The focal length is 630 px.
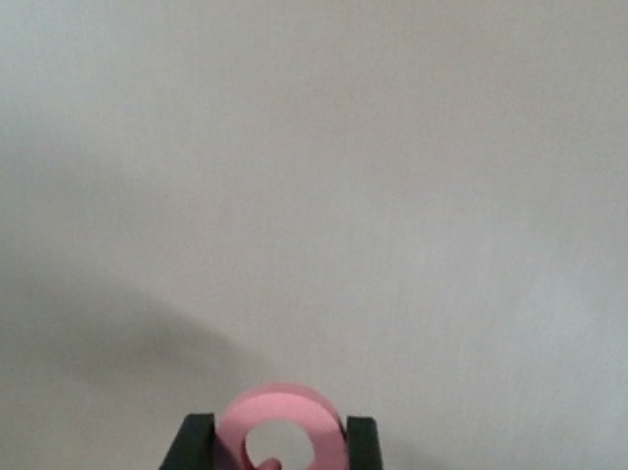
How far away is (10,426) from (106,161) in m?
0.101

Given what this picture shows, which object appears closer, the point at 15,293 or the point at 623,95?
the point at 15,293

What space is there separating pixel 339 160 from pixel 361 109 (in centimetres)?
2.1

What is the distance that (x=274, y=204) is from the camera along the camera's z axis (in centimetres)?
23.6

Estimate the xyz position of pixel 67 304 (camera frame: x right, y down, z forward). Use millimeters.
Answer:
(-89, 25, 229)

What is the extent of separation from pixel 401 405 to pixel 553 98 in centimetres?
13.3

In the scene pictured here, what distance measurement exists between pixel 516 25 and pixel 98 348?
0.201m

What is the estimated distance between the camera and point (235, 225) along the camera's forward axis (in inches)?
9.22

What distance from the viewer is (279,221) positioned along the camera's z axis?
0.236 m

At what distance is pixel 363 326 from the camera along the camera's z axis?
23.7cm

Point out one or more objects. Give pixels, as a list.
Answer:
- pink letter (282, 462)

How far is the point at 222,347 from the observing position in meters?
0.233

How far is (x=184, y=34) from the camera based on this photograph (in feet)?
0.768

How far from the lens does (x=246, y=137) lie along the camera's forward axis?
23.5 cm

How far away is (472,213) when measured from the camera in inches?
9.51

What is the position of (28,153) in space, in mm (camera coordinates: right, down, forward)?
(-104, -30, 229)
